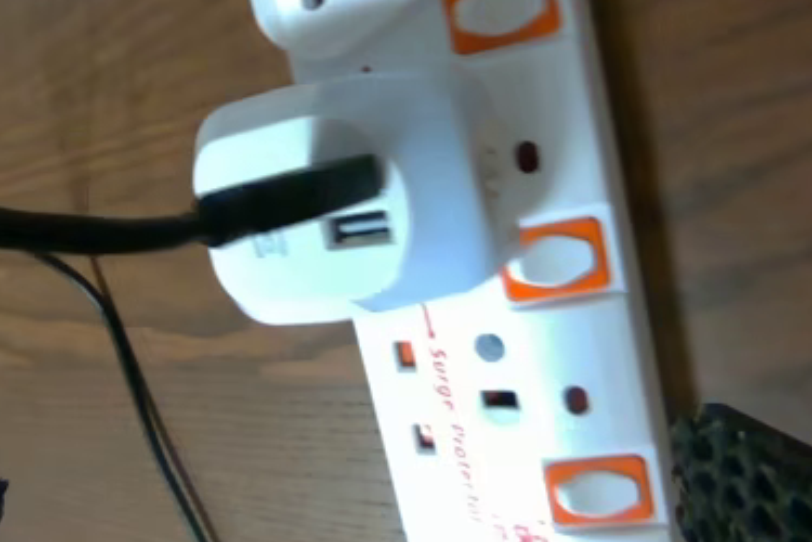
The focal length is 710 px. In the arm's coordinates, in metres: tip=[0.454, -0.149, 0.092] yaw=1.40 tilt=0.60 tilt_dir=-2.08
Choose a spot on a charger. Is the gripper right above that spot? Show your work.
Charger: at (410, 246)
Spot straight below the gripper: (495, 315)
Error right in the picture: about -0.005 m
Error up in the picture: about 0.022 m
Picture right, in the arm's axes = (cos(yaw), sin(yaw)) = (cos(1.40), sin(1.40)) = (0.170, 0.985)
Picture up, in the arm's axes = (-sin(yaw), cos(yaw)) = (-0.985, 0.170)
Move = error right * picture right + error up * picture up = -0.005 * (0.170, 0.985) + 0.022 * (-0.985, 0.170) = (-0.023, -0.001) m
New position = tip + move = (0.454, -0.149) + (-0.023, -0.001) = (0.431, -0.150) m
Distance to move = sqrt((-0.023)^2 + (-0.001)^2) = 0.023 m
Lined up (within 0.02 m)? 0.023 >= 0.02, so no
